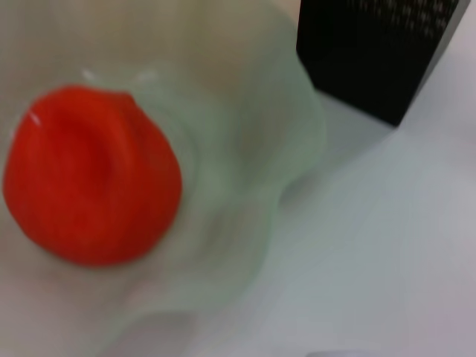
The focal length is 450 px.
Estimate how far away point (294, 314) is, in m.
0.23
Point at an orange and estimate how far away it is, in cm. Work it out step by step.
Position in the image: (90, 175)
Endpoints: (70, 261), (118, 92)
Size in pixels = √((118 - 70)² + (261 - 92)²) = 176 px
Actual size ≈ 8.9 cm
Depth = focal length · actual size / size in pixels = 450 · 8.9 / 176 = 22.8 cm
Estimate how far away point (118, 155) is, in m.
0.21
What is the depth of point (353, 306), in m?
0.23
